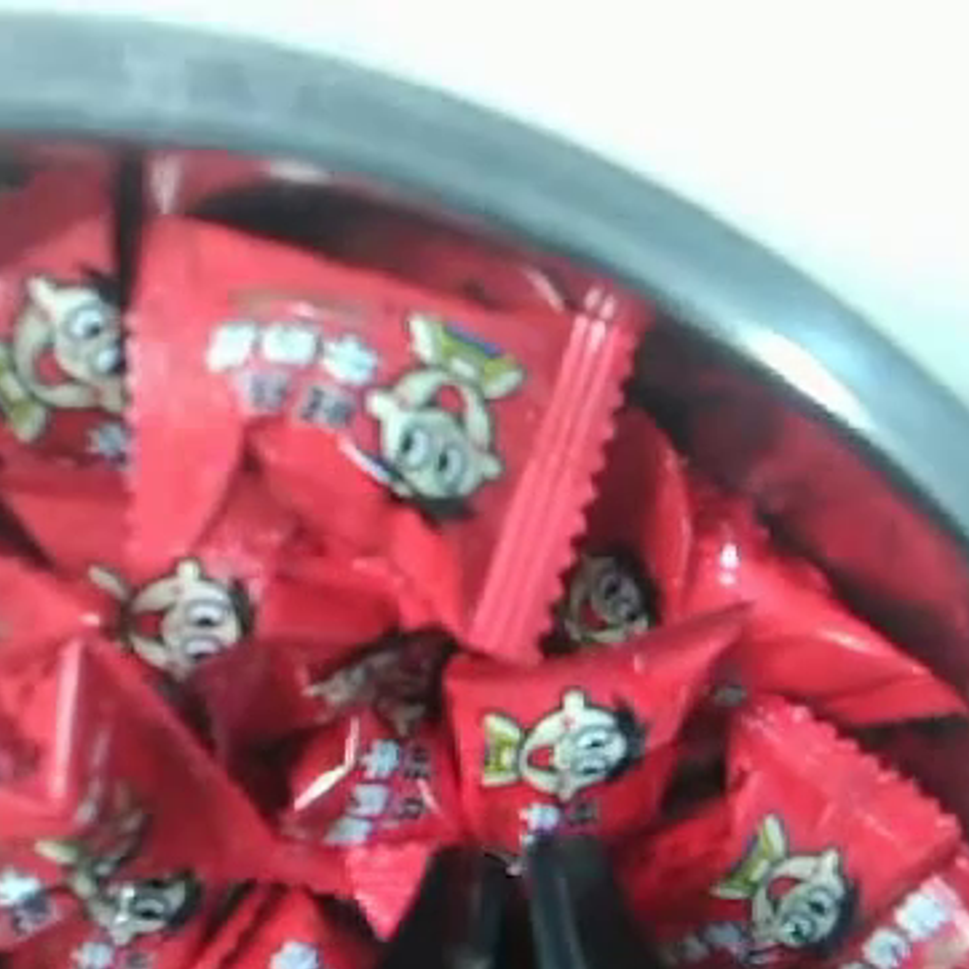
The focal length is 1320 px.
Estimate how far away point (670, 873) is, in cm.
14.2
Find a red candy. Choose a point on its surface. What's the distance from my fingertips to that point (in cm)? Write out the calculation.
Where the fingertips would meet: pixel (518, 936), depth ≈ 12.0 cm
Red candy: pixel (424, 426), depth ≈ 10.6 cm
Forward = object depth − fingertip depth = 10.6 − 12.0 = -1.4 cm
Right of the fingertips ≈ -0.8 cm
Down from the fingertips ≈ -4.5 cm
Distance = √(forward² + right² + down²) = √((-1.4)² + (-0.8)² + (-4.5)²) = 4.8 cm
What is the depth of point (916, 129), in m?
0.142
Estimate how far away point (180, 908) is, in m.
0.141
